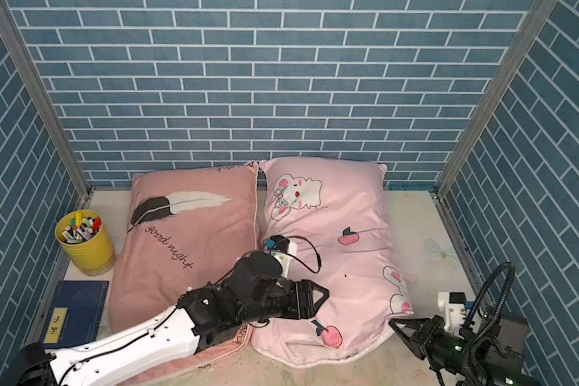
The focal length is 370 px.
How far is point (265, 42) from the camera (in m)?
0.898
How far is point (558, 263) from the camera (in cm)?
80.5
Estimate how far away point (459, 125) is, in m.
1.088
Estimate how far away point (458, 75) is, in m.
0.970
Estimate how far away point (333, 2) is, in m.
0.830
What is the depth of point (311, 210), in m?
1.029
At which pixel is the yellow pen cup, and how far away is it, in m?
(82, 232), 0.945 m
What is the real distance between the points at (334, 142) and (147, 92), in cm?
55.3
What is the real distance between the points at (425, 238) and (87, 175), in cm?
108.0
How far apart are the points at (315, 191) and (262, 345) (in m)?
0.443
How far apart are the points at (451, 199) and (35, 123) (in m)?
1.268
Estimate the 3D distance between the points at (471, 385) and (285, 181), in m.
0.677
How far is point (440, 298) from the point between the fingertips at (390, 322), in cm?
10.6
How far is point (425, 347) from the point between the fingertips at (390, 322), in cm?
10.9
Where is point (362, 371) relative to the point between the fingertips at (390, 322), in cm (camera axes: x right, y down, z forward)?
-2.5, 13.8, 10.1
